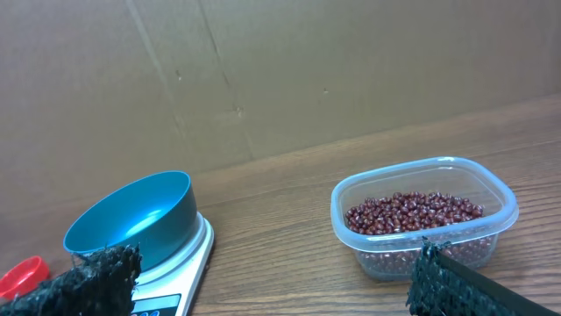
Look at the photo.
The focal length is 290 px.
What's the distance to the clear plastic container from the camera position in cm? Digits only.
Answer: 24.9
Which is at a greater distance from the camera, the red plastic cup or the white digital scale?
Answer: red plastic cup
